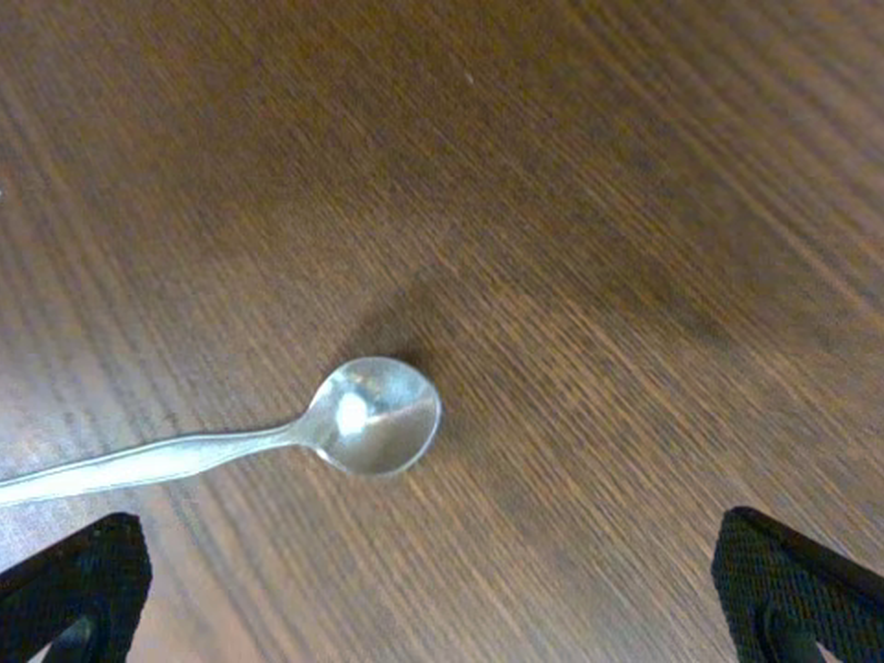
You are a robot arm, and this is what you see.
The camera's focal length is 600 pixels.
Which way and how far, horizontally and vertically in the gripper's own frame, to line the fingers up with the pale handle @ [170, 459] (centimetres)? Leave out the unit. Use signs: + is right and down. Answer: -6.8, 2.5
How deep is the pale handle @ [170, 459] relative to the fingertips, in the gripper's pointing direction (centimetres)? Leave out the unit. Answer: 5.4
